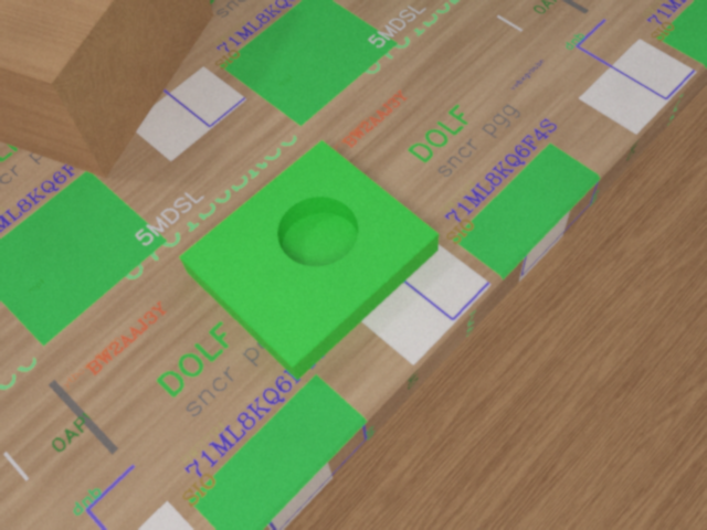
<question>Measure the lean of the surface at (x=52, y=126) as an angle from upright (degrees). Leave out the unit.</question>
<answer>0</answer>
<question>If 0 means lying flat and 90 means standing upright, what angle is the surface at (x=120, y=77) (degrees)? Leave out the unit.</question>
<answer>90</answer>
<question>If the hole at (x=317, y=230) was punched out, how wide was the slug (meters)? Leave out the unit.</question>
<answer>0.039</answer>
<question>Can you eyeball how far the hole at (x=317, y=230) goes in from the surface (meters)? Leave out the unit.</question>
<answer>0.015</answer>
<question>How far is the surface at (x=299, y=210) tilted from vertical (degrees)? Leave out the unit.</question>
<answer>0</answer>
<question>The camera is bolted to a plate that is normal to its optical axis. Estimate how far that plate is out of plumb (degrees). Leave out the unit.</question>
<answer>61</answer>
